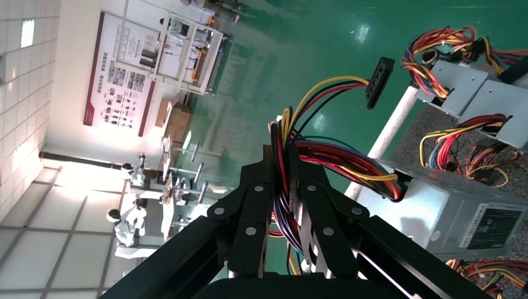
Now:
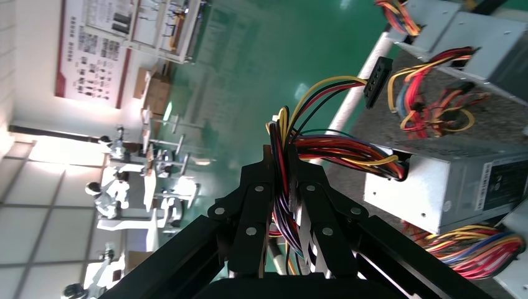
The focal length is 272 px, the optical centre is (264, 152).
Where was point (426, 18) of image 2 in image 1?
[454, 83]
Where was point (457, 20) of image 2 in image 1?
[487, 88]
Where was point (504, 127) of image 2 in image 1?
out of view
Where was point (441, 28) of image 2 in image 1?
[470, 94]
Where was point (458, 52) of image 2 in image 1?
[489, 119]
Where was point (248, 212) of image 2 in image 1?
on the gripper
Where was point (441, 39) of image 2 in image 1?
[471, 104]
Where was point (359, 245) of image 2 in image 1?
on the gripper
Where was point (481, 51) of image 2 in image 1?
[511, 119]
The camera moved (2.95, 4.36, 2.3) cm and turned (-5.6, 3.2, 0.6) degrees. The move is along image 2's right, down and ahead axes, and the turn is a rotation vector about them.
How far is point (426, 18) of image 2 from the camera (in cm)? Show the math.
Match in image 1: (454, 83)
Lens distortion: small
Without the rotation = (454, 83) rotated by (5.6, -3.2, -0.6) degrees = (437, 55)
Parallax in y = 55 - 18 = 37 px
Pixels from centre = 55 - 152 = -97 px
Depth = (focal length · move down - pixels from centre · move ahead) / parallax = (272 · 4.36 - (-97) · 2.3) / 37 = (1185.92 - (-223.1)) / 37 = 1409.02 / 37 = 38.1 cm
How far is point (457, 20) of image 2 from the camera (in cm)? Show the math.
Match in image 1: (487, 88)
Lens distortion: small
Without the rotation = (487, 88) rotated by (5.6, -3.2, -0.6) degrees = (468, 60)
Parallax in y = 60 - 20 = 40 px
Pixels from centre = 60 - 152 = -92 px
Depth = (focal length · move down - pixels from centre · move ahead) / parallax = (272 · 4.36 - (-92) · 2.3) / 40 = (1185.92 - (-211.6)) / 40 = 1397.52 / 40 = 34.9 cm
